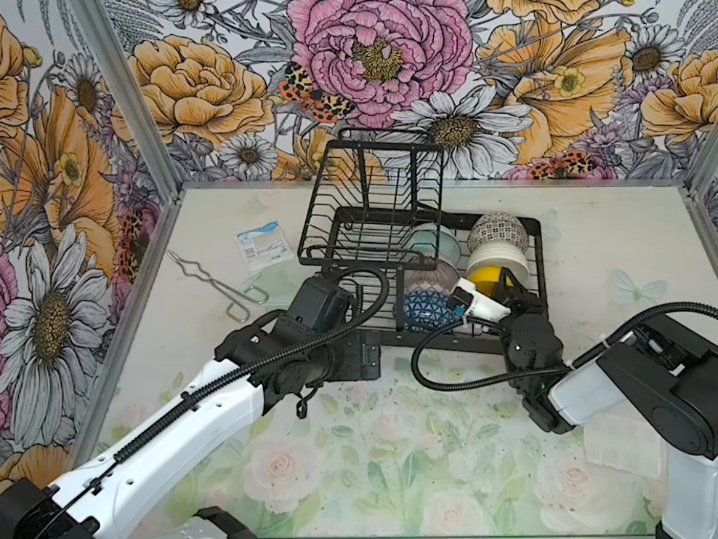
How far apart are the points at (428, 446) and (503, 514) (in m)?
0.146
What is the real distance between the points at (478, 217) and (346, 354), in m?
0.439
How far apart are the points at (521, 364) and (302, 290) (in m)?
0.329
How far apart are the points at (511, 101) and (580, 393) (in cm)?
63.4
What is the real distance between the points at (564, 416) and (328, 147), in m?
0.573
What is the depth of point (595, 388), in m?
0.649
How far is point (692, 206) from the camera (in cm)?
124.2
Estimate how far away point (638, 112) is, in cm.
113.9
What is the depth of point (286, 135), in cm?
118.3
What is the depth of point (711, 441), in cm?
50.5
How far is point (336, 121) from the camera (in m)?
1.152
